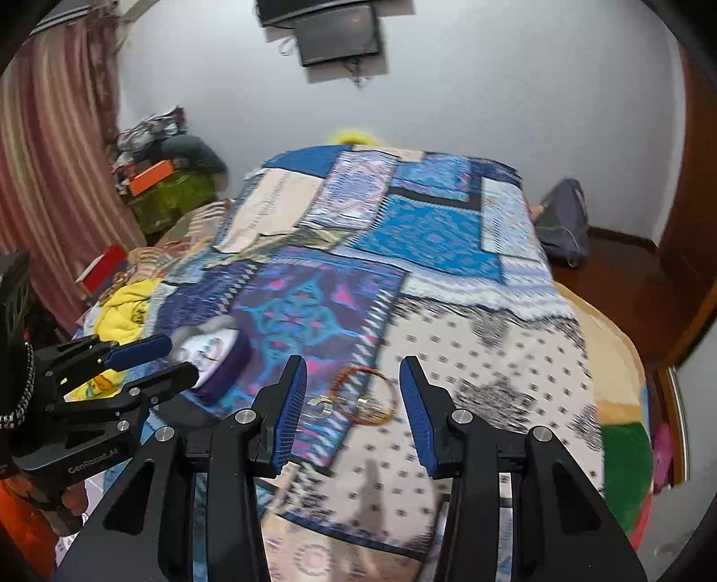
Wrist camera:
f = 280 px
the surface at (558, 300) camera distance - 27.9 centimetres
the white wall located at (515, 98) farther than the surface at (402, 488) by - 71.1 centimetres
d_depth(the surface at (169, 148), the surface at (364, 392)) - 93.4 centimetres
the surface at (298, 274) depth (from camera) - 35.2 centimetres
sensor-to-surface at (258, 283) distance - 35.6 centimetres
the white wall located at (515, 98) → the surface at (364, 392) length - 143.3 centimetres
